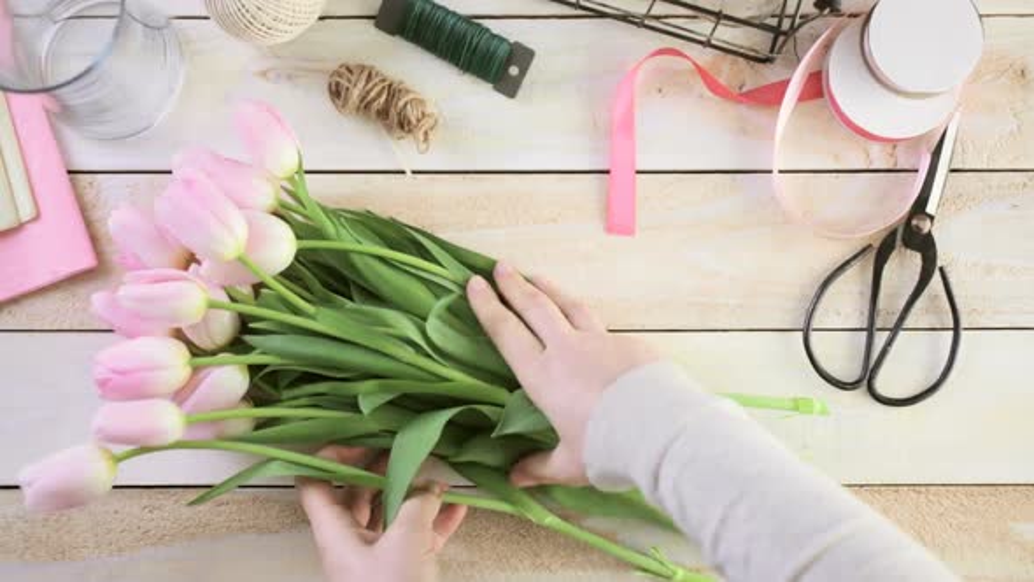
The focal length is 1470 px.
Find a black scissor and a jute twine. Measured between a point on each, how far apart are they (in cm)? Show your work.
Black scissor: at (927, 269), depth ~ 98.6 cm
Jute twine: at (382, 102), depth ~ 98.8 cm
Difference in the image plane ~ 38.1 cm
Depth difference = 98.8 - 98.6 = 0.2 cm
Straight-line distance = sqrt(difference in the image plane**2 + depth difference**2) = sqrt(38.1**2 + 0.2**2) = 38.1 cm
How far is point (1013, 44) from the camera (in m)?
1.003
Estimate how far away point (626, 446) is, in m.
0.840
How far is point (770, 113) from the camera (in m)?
1.008
